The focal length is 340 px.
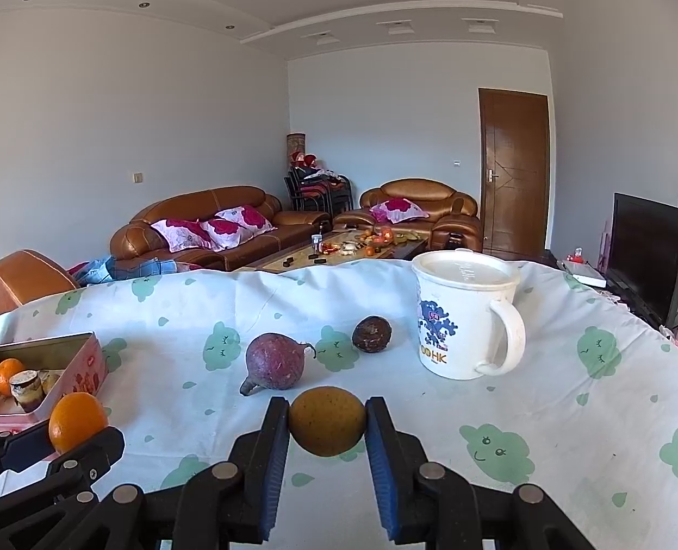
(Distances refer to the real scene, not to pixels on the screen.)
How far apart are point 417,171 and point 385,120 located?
31.69 inches

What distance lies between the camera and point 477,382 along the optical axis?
273mm

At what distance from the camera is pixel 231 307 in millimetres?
366

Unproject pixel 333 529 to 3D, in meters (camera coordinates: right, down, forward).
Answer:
(-0.002, 0.137, 0.143)

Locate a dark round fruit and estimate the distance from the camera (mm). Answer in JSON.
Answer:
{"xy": [373, 334], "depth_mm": 326}

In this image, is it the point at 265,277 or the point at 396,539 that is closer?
the point at 396,539

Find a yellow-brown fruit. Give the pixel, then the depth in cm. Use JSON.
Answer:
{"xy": [327, 419], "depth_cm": 10.2}

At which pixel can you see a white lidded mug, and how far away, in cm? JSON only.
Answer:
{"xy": [465, 313], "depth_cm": 25.4}

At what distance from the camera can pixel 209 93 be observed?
313.0cm

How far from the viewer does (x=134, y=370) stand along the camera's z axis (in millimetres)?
296

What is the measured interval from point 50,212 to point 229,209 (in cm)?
167.3

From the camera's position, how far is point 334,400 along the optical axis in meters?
0.11

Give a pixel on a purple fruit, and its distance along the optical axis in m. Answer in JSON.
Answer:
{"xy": [274, 361], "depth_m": 0.251}

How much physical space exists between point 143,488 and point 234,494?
0.16 metres

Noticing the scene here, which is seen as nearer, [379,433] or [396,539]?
[396,539]

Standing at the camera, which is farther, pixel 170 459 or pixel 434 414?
pixel 434 414

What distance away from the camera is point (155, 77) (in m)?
2.47

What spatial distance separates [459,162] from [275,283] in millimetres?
4066

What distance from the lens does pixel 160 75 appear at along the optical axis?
98.98 inches

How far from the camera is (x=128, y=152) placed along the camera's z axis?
2.38 m

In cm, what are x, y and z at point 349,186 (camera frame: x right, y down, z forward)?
(14.9, -118.2, 435.3)
